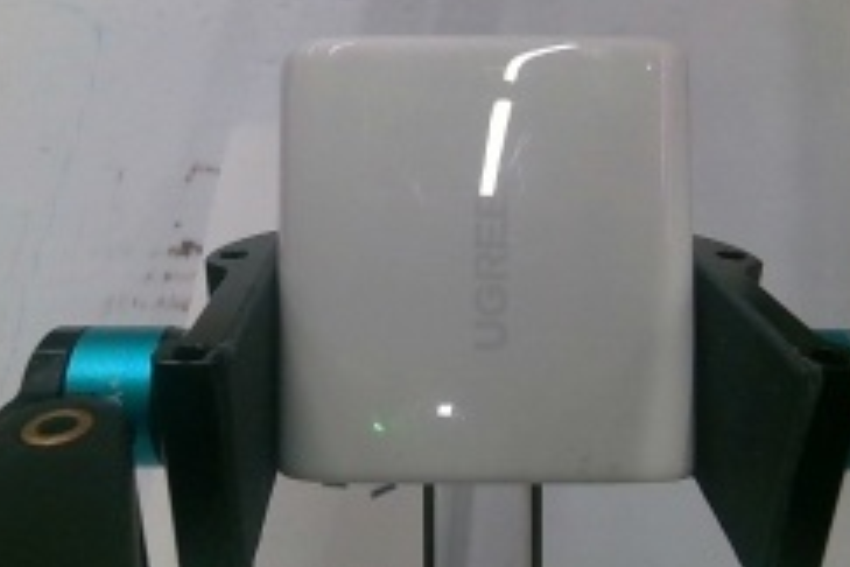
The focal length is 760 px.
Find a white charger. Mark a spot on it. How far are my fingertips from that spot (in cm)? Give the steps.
Where the fingertips would meet: pixel (474, 327), depth ≈ 11.2 cm
White charger: pixel (484, 271), depth ≈ 9.4 cm
Ahead = object depth - fingertip depth = 9.4 - 11.2 = -1.8 cm
Right of the fingertips ≈ -0.1 cm
Down from the fingertips ≈ -0.8 cm
Straight-line distance = sqrt(ahead^2 + right^2 + down^2) = sqrt((-1.8)^2 + (-0.1)^2 + (-0.8)^2) = 2.0 cm
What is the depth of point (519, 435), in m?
0.093
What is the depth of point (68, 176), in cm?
30.3
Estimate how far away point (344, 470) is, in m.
0.094
